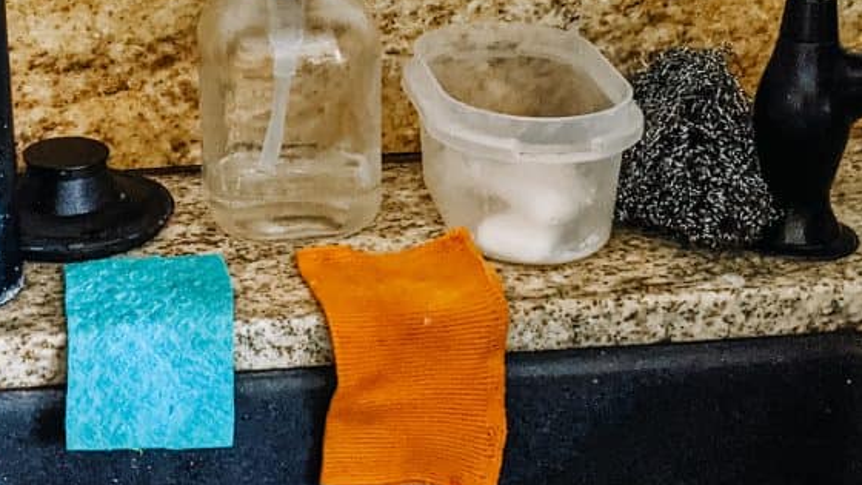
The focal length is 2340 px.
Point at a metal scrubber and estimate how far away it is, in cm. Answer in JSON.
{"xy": [694, 154], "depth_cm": 94.5}
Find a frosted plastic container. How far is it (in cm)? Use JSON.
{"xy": [522, 136], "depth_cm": 92.1}
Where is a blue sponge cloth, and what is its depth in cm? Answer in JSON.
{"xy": [148, 354], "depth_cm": 88.5}
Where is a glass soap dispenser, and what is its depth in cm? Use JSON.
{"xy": [290, 70], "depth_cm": 97.6}
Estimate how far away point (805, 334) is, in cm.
91.9
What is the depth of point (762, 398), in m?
0.92
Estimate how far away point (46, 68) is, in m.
0.99
